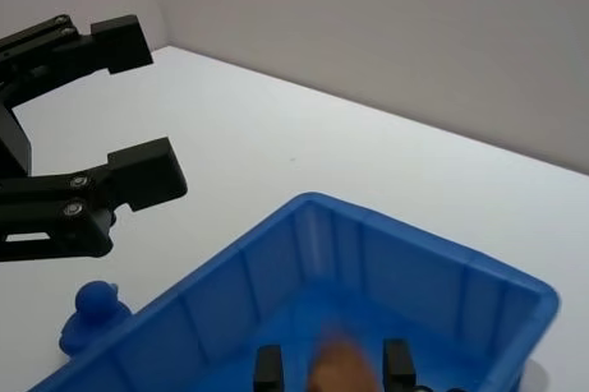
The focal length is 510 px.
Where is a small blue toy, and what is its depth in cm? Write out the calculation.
Position in the image: (92, 314)
Edge pixels: (60, 335), (117, 293)
Size in pixels = √((117 − 60)² + (335 − 293)²) = 71 px
True size ≈ 4.7 cm
Distance = focal length × true size / size in pixels = 510 × 4.7 / 71 = 33.8 cm
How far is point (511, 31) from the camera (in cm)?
43.7
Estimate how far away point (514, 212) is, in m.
0.421
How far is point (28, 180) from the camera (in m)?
0.145
